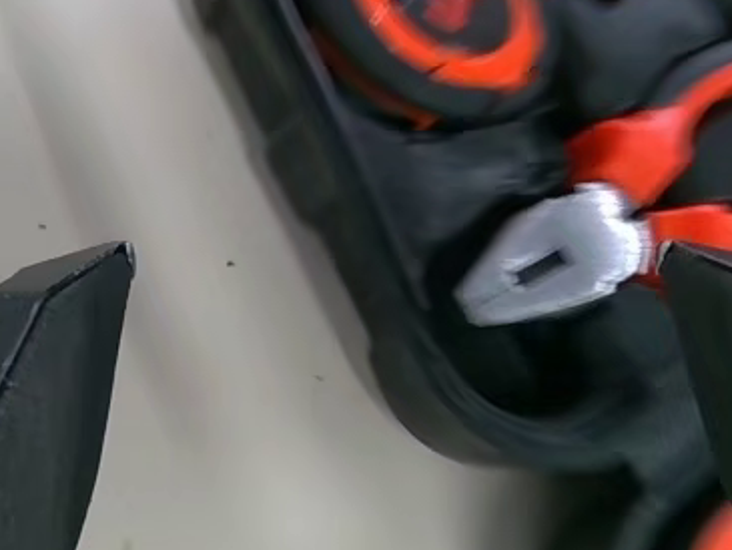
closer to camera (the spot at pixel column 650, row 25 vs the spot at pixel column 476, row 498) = spot at pixel column 476, row 498
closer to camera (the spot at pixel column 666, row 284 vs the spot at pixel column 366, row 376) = spot at pixel column 666, row 284
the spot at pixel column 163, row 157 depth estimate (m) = 0.157
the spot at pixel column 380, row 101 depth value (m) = 0.158
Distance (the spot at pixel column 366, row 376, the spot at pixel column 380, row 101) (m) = 0.055
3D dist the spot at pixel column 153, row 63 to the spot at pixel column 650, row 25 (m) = 0.121
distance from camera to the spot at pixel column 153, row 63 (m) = 0.162
